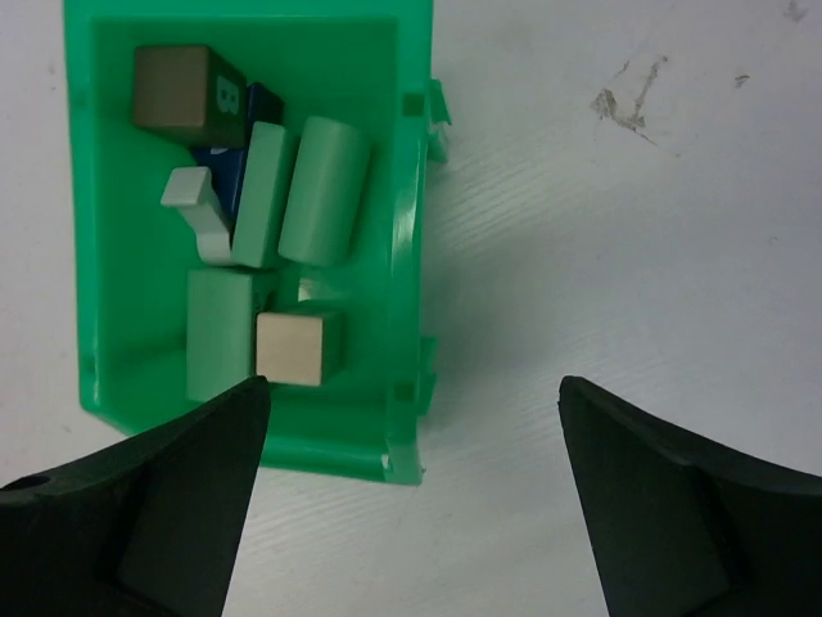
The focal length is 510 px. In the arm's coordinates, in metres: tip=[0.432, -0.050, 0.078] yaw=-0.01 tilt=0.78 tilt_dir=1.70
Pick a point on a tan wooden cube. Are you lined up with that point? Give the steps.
Tan wooden cube: pixel (298, 343)
Where the gripper would land, going straight down: (423, 366)
Offset right in the image ≈ -0.059 m
Offset up in the image ≈ 0.000 m
Image right, in the arm's axes = (cos(yaw), sin(yaw)) = (cos(-0.01), sin(-0.01)) = (1.000, -0.010)
Image up, in the arm's axes = (-sin(yaw), cos(yaw)) = (0.010, 1.000)
Move = offset right × image right + offset up × image up = -0.059 × (1.000, -0.010) + 0.000 × (0.010, 1.000) = (-0.059, 0.001) m
Goal = tip + move = (0.432, -0.050) + (-0.059, 0.001) = (0.373, -0.049) m
Distance to move = √((-0.059)² + 0.001²) = 0.059 m
Lined up (within 0.02 m)? 0.059 ≥ 0.02, so no
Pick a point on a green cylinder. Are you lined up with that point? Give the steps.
Green cylinder: pixel (332, 157)
Where the gripper would land, going straight down: (423, 366)
Offset right in the image ≈ -0.043 m
Offset up in the image ≈ 0.077 m
Image right, in the arm's axes = (cos(yaw), sin(yaw)) = (cos(-0.01), sin(-0.01)) = (1.000, -0.010)
Image up, in the arm's axes = (-sin(yaw), cos(yaw)) = (0.010, 1.000)
Move = offset right × image right + offset up × image up = -0.043 × (1.000, -0.010) + 0.077 × (0.010, 1.000) = (-0.042, 0.077) m
Goal = tip + move = (0.432, -0.050) + (-0.042, 0.077) = (0.390, 0.027) m
Distance to move = √((-0.042)² + 0.077²) = 0.088 m
Lined up (within 0.02 m)? 0.088 ≥ 0.02, so no
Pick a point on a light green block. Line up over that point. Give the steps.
Light green block: pixel (272, 148)
Where the gripper would land, going straight down: (423, 366)
Offset right in the image ≈ -0.067 m
Offset up in the image ≈ 0.080 m
Image right, in the arm's axes = (cos(yaw), sin(yaw)) = (cos(-0.01), sin(-0.01)) = (1.000, -0.010)
Image up, in the arm's axes = (-sin(yaw), cos(yaw)) = (0.010, 1.000)
Move = offset right × image right + offset up × image up = -0.067 × (1.000, -0.010) + 0.080 × (0.010, 1.000) = (-0.066, 0.081) m
Goal = tip + move = (0.432, -0.050) + (-0.066, 0.081) = (0.366, 0.031) m
Distance to move = √((-0.066)² + 0.081²) = 0.104 m
Lined up before moving (within 0.02 m)? 0.104 ≥ 0.02, so no
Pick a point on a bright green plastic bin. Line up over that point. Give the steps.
Bright green plastic bin: pixel (349, 61)
Where the gripper would land, going straight down: (423, 366)
Offset right in the image ≈ -0.031 m
Offset up in the image ≈ 0.109 m
Image right, in the arm's axes = (cos(yaw), sin(yaw)) = (cos(-0.01), sin(-0.01)) = (1.000, -0.010)
Image up, in the arm's axes = (-sin(yaw), cos(yaw)) = (0.010, 1.000)
Move = offset right × image right + offset up × image up = -0.031 × (1.000, -0.010) + 0.109 × (0.010, 1.000) = (-0.030, 0.109) m
Goal = tip + move = (0.432, -0.050) + (-0.030, 0.109) = (0.402, 0.059) m
Distance to move = √((-0.030)² + 0.109²) = 0.113 m
Lined up before moving (within 0.02 m)? 0.113 ≥ 0.02, so no
